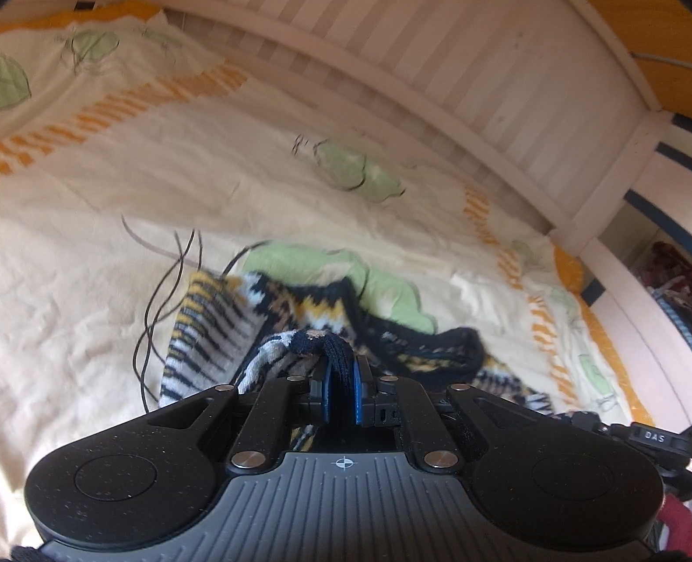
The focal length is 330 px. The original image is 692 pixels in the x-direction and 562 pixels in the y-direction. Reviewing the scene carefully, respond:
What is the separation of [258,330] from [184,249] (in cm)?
9.4

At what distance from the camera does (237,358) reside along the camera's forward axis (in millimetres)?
195

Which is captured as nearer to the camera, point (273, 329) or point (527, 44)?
point (273, 329)

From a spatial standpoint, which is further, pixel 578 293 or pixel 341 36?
pixel 578 293

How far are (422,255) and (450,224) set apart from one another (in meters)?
0.288

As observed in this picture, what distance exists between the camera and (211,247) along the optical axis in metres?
0.259

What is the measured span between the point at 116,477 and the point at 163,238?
233 millimetres

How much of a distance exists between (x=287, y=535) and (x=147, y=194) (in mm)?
323

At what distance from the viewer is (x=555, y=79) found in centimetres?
82.6

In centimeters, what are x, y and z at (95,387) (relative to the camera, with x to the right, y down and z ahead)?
(-13.9, 5.8, 13.4)

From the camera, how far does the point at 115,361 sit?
15.3 cm

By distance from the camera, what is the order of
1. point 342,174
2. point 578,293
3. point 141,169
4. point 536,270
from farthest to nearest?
point 578,293 > point 536,270 > point 342,174 > point 141,169

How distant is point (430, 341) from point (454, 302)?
115 millimetres

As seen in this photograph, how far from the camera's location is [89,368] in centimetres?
13.9

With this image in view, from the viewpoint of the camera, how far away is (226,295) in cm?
21.6

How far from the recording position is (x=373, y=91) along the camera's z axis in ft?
3.004

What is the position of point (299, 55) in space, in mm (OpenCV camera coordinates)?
(-146, -712, 844)

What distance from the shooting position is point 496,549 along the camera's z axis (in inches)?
1.34

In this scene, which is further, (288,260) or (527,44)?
(527,44)

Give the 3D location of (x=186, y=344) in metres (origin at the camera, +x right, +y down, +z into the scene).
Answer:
(-0.093, 0.037, 0.172)

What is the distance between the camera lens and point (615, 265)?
87.3 centimetres

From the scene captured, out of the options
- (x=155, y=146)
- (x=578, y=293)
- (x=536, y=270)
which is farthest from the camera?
(x=578, y=293)

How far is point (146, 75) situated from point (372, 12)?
71.3 centimetres
